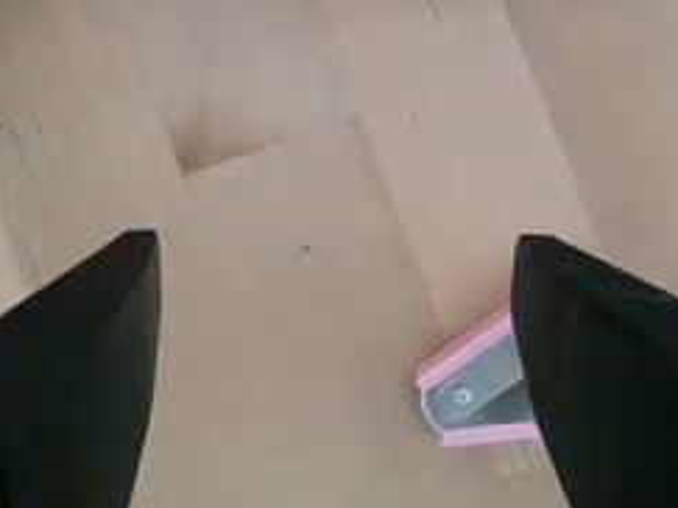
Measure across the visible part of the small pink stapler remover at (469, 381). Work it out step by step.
Real size ≈ 2.8 cm
Edge pixels: (459, 338), (484, 444)
Size in the image = √((484 - 459)² + (444 - 338)²) = 109 px
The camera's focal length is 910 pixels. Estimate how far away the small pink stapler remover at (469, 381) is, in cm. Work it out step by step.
Depth = focal length · real size / size in the image = 910 · 2.8 / 109 = 23.4 cm
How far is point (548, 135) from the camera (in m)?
0.236
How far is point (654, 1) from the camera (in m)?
0.242
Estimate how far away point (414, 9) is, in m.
0.238
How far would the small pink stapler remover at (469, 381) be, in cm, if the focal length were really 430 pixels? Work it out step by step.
Depth = focal length · real size / size in the image = 430 · 2.8 / 109 = 11.0 cm
